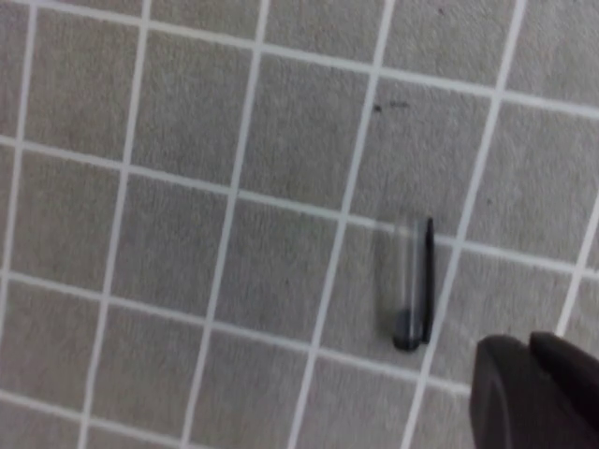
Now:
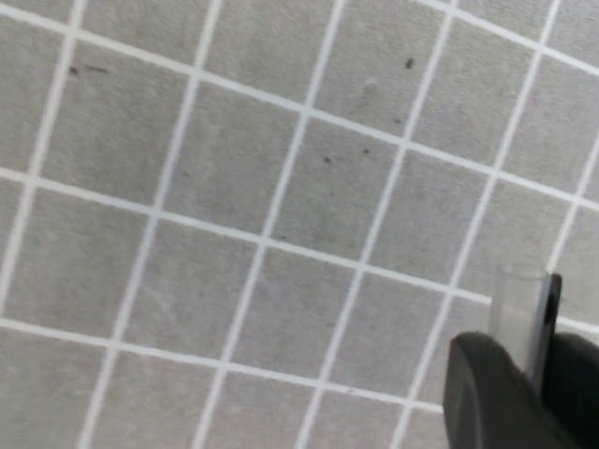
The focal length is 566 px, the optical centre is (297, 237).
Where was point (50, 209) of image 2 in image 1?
[356, 244]
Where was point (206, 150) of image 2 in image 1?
[511, 173]
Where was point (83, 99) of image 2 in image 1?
[386, 136]
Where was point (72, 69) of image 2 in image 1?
[376, 107]
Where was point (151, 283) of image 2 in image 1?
[455, 317]
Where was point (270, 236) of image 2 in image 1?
[587, 264]
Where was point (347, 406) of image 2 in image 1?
out of view
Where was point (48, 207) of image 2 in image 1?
[355, 243]
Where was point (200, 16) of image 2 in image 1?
[503, 36]
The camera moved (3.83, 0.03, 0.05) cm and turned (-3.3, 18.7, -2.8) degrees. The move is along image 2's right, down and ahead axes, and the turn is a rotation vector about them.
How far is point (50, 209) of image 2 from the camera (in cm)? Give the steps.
Match in image 1: (356, 244)
Lens distortion: small
Without the rotation = (356, 244) rotated by (3.3, -18.7, 2.8) degrees = (169, 209)
Disparity in x = 169 − 50 = 119 px
Pixels from centre = 169 − 297 = -128 px
Depth = (focal length × move right − pixels from centre × move ahead) ÷ disparity = (566 × 3.83 − (-128) × 0.05) ÷ 119 = (2167.78 − (-6.4)) ÷ 119 = 2174.18 ÷ 119 = 18.3 cm
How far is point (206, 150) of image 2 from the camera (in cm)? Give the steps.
Match in image 1: (511, 173)
Lens distortion: small
Without the rotation = (511, 173) rotated by (3.3, -18.7, 2.8) degrees = (321, 150)
Disparity in x = 321 − 206 = 115 px
Pixels from centre = 321 − 297 = 24 px
Depth = (focal length × move right − pixels from centre × move ahead) ÷ disparity = (566 × 3.83 − 24 × 0.05) ÷ 115 = (2167.78 − 1.2) ÷ 115 = 2166.58 ÷ 115 = 18.8 cm
